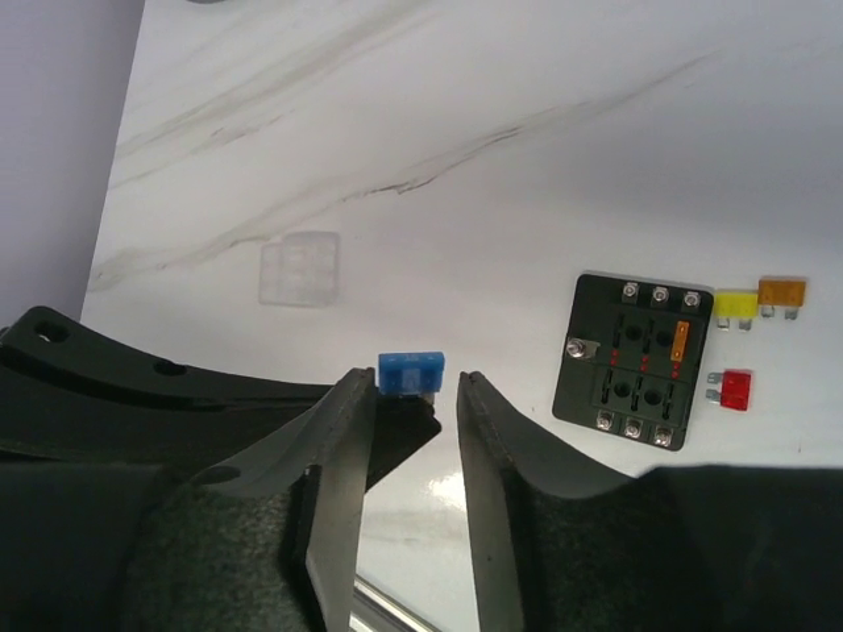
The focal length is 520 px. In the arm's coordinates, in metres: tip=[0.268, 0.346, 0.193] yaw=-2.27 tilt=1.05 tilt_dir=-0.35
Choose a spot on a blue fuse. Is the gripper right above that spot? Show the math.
Blue fuse: pixel (405, 374)
Going straight down, the gripper lands at: (405, 382)
Error right in the image ≈ 0.003 m
Error up in the image ≈ 0.003 m
Image right, in the arm's axes = (cos(yaw), sin(yaw)) = (cos(-2.27), sin(-2.27)) = (-0.644, -0.765)
Image up, in the arm's axes = (-sin(yaw), cos(yaw)) = (0.765, -0.644)
Move = error right × image right + error up × image up = 0.003 × (-0.644, -0.765) + 0.003 × (0.765, -0.644) = (0.000, -0.004) m
Goal = tip + move = (0.268, 0.346) + (0.000, -0.004) = (0.268, 0.342) m
Length of the move = √(0.000² + (-0.004)²) = 0.004 m
Lined up (within 0.02 m)? 0.004 < 0.02, so yes
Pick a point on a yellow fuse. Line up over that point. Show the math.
Yellow fuse: pixel (739, 306)
Going straight down, the gripper lands at: (405, 382)
Error right in the image ≈ 0.084 m
Error up in the image ≈ 0.033 m
Image right, in the arm's axes = (cos(yaw), sin(yaw)) = (cos(-2.27), sin(-2.27)) = (-0.644, -0.765)
Image up, in the arm's axes = (-sin(yaw), cos(yaw)) = (0.765, -0.644)
Move = error right × image right + error up × image up = 0.084 × (-0.644, -0.765) + 0.033 × (0.765, -0.644) = (-0.029, -0.086) m
Goal = tip + move = (0.268, 0.346) + (-0.029, -0.086) = (0.239, 0.260) m
Length of the move = √((-0.029)² + (-0.086)²) = 0.091 m
Lined up before moving (within 0.02 m)? 0.091 ≥ 0.02, so no
